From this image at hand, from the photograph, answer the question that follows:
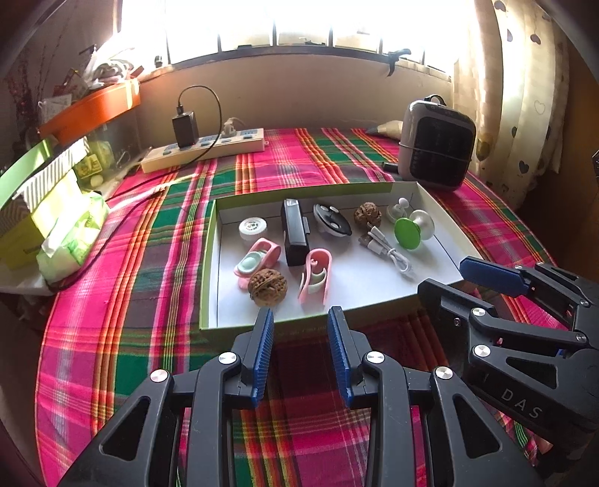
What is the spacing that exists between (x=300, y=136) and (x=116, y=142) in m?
0.437

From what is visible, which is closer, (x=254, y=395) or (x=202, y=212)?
(x=254, y=395)

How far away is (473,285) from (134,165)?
2.076ft

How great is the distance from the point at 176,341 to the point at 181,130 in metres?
0.377

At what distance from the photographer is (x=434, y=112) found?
8.89 inches

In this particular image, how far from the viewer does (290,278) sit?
0.196 meters

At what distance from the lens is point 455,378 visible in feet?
0.190

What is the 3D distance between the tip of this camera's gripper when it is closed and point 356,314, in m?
0.039

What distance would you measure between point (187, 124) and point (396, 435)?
47.5 centimetres

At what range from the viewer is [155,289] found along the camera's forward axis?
0.614 ft

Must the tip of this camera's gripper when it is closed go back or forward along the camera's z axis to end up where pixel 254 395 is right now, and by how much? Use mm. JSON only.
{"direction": "back", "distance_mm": 64}

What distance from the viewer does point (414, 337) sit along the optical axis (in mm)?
158

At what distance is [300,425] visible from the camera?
0.388 ft

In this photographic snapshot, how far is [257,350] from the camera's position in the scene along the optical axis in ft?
0.271

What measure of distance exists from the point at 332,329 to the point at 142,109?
669 millimetres

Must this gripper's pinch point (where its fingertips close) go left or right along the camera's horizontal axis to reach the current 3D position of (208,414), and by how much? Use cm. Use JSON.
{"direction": "left", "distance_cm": 2.6}

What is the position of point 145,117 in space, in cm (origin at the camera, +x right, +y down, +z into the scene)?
(-40.6, -36.3, 42.6)

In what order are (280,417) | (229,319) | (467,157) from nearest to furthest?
1. (280,417)
2. (229,319)
3. (467,157)

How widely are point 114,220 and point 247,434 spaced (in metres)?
0.329

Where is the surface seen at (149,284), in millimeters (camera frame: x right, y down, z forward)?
(-146, 29, 190)

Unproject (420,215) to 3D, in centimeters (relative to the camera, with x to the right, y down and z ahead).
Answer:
(12.1, -3.9, 20.7)

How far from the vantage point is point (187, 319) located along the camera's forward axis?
0.549 feet

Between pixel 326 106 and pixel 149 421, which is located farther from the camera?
pixel 326 106

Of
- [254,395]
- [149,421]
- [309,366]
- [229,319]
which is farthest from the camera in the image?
[229,319]

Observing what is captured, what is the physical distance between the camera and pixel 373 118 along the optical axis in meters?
0.538

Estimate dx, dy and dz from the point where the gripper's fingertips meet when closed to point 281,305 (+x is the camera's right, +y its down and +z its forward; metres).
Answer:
(-0.014, 0.005, 0.046)

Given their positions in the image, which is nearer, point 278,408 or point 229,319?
point 278,408
